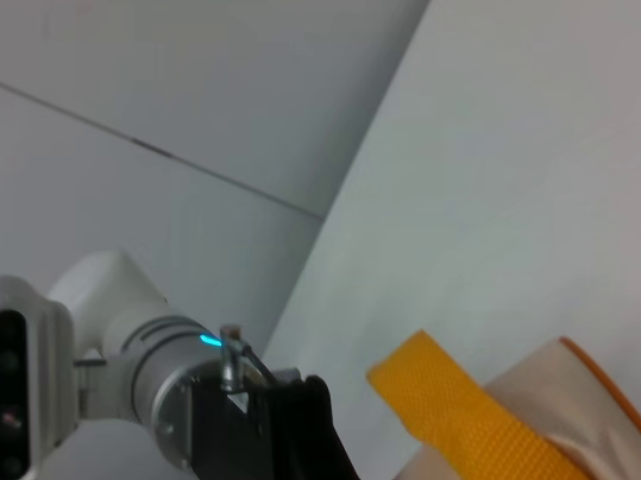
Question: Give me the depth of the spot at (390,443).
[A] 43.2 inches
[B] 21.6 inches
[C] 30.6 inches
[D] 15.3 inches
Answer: [B] 21.6 inches

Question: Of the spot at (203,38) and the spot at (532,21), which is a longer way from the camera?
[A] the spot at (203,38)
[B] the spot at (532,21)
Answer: [A] the spot at (203,38)

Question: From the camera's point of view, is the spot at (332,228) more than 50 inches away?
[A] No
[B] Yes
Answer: [A] No

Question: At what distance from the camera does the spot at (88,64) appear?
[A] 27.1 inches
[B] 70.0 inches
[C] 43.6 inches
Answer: [A] 27.1 inches

